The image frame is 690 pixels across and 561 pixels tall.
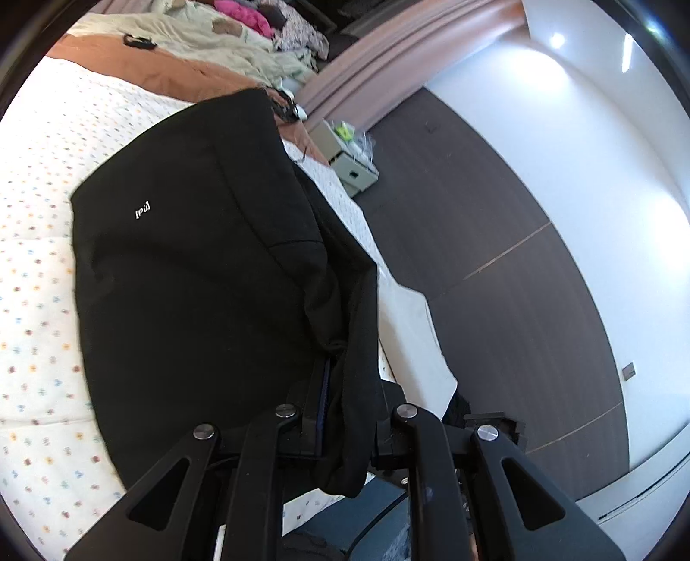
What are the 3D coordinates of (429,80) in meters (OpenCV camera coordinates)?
(0.662, -1.618, 1.483)

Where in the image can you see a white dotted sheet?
[39,258]

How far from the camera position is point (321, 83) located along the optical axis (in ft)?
4.024

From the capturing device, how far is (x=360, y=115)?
152.4cm

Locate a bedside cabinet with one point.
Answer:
(349,164)

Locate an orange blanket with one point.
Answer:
(129,60)

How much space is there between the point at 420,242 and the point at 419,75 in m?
1.210

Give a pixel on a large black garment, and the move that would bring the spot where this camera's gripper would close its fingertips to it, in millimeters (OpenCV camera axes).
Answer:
(194, 268), offset (-88, -49, 10)

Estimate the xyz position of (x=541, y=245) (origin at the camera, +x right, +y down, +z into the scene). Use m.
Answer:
(1.073, -0.249, 1.136)

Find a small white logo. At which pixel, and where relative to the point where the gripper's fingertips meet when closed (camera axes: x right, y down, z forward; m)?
(142, 210), offset (-0.130, -0.087, 0.000)

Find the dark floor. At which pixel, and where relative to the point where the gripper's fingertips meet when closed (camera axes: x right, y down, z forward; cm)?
(495, 258), offset (84.4, -21.7, 116.0)

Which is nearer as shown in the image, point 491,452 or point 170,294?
point 491,452

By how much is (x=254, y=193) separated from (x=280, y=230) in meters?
0.027

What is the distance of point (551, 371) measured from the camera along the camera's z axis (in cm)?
106.2

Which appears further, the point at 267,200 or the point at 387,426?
the point at 267,200

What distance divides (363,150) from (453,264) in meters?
0.940

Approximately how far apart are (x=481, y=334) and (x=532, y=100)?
63.63 inches

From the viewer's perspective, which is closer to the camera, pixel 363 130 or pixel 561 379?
pixel 561 379

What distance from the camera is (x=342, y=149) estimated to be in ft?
4.562

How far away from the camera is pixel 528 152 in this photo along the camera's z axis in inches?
45.50

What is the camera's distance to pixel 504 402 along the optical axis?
3.955ft

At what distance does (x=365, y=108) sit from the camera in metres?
1.487

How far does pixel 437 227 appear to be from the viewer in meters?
1.495
